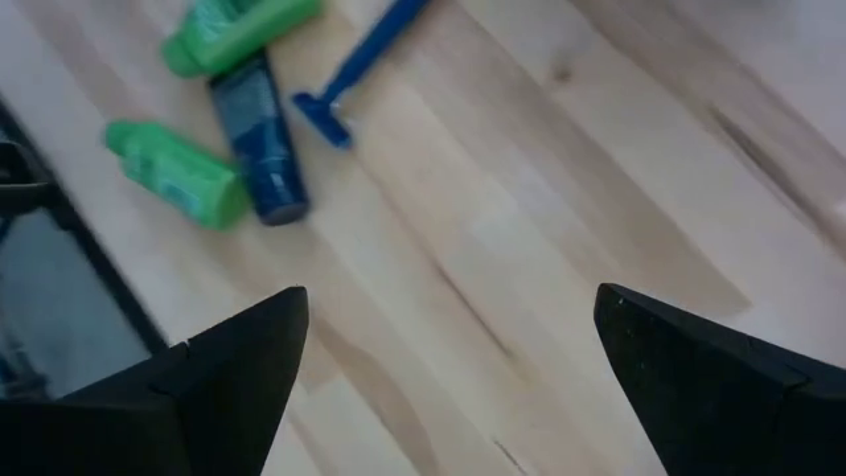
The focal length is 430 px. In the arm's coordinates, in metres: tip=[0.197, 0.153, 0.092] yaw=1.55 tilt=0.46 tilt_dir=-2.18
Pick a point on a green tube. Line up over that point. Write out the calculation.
Green tube: pixel (177, 171)
Spot straight below the gripper: (525, 253)
Gap right in the image ≈ -0.185 m
Gap up in the image ≈ 0.040 m
Image right, in the arm's axes = (cos(yaw), sin(yaw)) = (cos(1.55), sin(1.55)) = (0.021, 1.000)
Image up, in the arm's axes = (-sin(yaw), cos(yaw)) = (-1.000, 0.021)
Move = gap right × image right + gap up × image up = -0.185 × (0.021, 1.000) + 0.040 × (-1.000, 0.021) = (-0.044, -0.184) m
New position = tip + move = (0.197, 0.153) + (-0.044, -0.184) = (0.153, -0.031) m
Length of the move = √((-0.044)² + (-0.184)²) = 0.189 m
Lined up to begin with (within 0.02 m)? 0.189 ≥ 0.02, so no
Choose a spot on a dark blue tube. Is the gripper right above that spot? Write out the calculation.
Dark blue tube: pixel (245, 93)
Spot straight below the gripper: (525, 253)
Gap right in the image ≈ -0.151 m
Gap up in the image ≈ 0.083 m
Image right, in the arm's axes = (cos(yaw), sin(yaw)) = (cos(1.55), sin(1.55)) = (0.021, 1.000)
Image up, in the arm's axes = (-sin(yaw), cos(yaw)) = (-1.000, 0.021)
Move = gap right × image right + gap up × image up = -0.151 × (0.021, 1.000) + 0.083 × (-1.000, 0.021) = (-0.086, -0.149) m
New position = tip + move = (0.197, 0.153) + (-0.086, -0.149) = (0.111, 0.004) m
Length of the move = √((-0.086)² + (-0.149)²) = 0.172 m
Lined up (within 0.02 m)? 0.172 ≥ 0.02, so no
